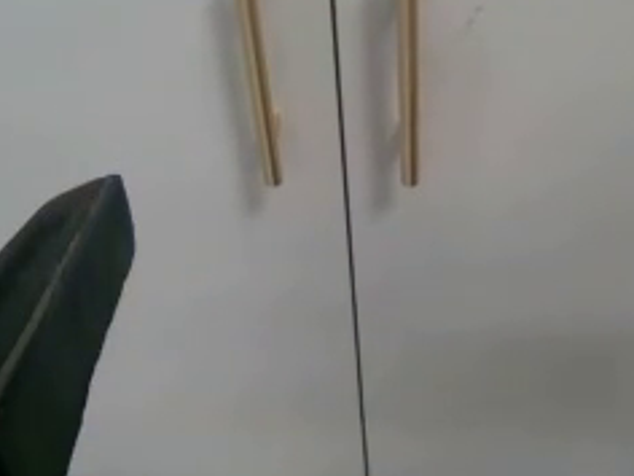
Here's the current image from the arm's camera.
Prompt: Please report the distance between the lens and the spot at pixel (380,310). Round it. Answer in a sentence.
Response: In camera coordinates, the spot at pixel (380,310) has a depth of 65 cm.

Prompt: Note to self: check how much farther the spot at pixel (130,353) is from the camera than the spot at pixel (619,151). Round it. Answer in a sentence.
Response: Compared with the spot at pixel (619,151), the spot at pixel (130,353) is farther from the lens by 16 cm.

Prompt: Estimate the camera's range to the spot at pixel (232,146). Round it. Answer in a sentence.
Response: Looking through the camera, the spot at pixel (232,146) is about 55 cm away.

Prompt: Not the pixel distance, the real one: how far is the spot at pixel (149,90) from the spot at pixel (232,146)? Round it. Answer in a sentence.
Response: Going straight from the spot at pixel (149,90) to the spot at pixel (232,146) covers 6 cm.

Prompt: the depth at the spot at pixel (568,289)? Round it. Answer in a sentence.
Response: The distance from the camera to the spot at pixel (568,289) is 62 cm.

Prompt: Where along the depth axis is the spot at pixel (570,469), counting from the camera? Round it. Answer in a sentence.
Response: In camera coordinates, the spot at pixel (570,469) has a depth of 80 cm.

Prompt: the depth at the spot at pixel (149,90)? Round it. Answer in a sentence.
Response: Measured from the camera, the spot at pixel (149,90) is 52 cm away.

